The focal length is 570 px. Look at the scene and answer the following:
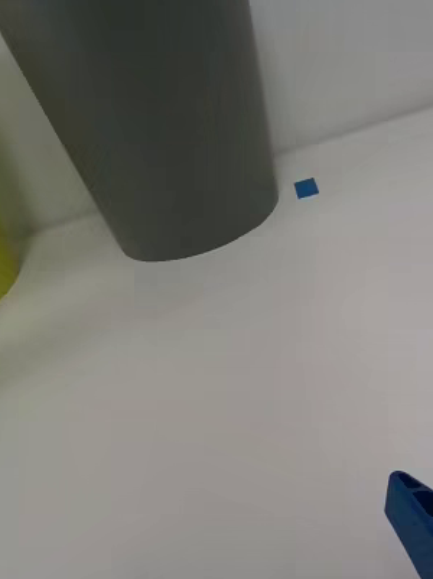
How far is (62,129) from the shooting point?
0.446 metres

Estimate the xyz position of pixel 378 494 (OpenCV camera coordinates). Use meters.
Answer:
(0.070, 0.089, 0.243)

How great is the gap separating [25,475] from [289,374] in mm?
162

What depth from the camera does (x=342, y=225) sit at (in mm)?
452

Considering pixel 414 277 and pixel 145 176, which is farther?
pixel 145 176

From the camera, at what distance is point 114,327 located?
1.385 ft

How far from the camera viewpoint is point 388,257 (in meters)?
0.396

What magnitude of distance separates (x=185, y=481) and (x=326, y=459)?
70mm

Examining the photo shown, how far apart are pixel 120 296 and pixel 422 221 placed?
0.236 meters

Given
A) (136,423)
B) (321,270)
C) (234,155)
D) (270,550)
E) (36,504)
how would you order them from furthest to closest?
(234,155)
(321,270)
(136,423)
(36,504)
(270,550)

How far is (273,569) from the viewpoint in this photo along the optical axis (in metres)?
0.226

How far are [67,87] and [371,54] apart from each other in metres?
0.319

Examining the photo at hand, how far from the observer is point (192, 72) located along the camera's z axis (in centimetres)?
41.2

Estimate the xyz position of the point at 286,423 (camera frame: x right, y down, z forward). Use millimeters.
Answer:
(36, 70, 293)

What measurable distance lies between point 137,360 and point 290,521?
6.67 inches

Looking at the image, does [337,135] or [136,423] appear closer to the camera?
[136,423]

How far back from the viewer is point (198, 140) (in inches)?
17.18

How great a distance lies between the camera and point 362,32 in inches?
22.31

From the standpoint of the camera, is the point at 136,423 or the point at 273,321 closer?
the point at 136,423

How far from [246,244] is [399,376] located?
0.674 ft

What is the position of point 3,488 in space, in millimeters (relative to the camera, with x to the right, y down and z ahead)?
(-121, 114, 307)

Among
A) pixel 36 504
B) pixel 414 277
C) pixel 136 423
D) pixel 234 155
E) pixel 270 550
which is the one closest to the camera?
pixel 270 550

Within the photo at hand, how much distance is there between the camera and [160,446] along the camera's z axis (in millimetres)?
303
